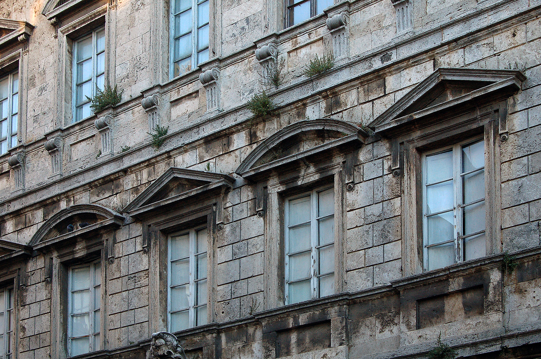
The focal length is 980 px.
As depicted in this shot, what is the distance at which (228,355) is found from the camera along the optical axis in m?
12.4

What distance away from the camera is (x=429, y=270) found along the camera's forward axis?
1091cm

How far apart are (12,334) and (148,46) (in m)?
5.09

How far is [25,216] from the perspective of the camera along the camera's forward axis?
16.1m

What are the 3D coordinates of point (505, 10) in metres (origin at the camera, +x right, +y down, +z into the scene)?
(2.66, -1.91, 11.01)

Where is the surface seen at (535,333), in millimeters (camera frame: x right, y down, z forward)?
(2588, 1503, 9523)

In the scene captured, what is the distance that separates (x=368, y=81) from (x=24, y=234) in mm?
6954

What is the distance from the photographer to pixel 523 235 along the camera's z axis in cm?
1009

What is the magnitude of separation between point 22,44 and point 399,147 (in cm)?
860

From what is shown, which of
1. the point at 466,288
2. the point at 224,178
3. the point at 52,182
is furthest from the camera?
the point at 52,182

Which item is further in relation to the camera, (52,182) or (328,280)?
(52,182)

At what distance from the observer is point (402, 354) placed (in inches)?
416

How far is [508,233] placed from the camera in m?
10.2

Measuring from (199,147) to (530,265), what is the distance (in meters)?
5.45

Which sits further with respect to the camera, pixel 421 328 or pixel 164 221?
pixel 164 221

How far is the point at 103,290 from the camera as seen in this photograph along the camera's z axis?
14352mm

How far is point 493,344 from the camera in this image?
32.1 ft

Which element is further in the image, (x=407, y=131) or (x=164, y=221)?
(x=164, y=221)

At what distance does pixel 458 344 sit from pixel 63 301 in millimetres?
7026

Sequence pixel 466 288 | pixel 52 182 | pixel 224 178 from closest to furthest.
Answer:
1. pixel 466 288
2. pixel 224 178
3. pixel 52 182

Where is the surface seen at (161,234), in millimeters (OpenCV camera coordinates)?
(-1545, 782, 13844)

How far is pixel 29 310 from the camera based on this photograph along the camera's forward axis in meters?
15.3

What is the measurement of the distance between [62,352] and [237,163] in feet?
13.6
